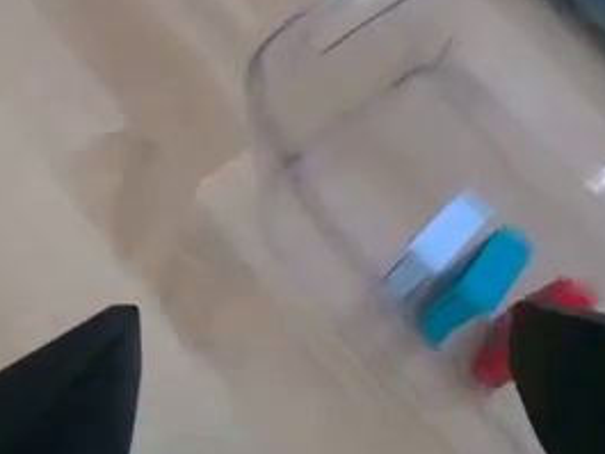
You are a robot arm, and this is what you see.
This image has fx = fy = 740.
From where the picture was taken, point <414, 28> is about 417 mm away.
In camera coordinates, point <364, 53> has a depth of 406 mm.
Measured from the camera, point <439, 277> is 297 mm away.
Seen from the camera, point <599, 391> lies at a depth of 86 mm.
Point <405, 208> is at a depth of 375 mm.
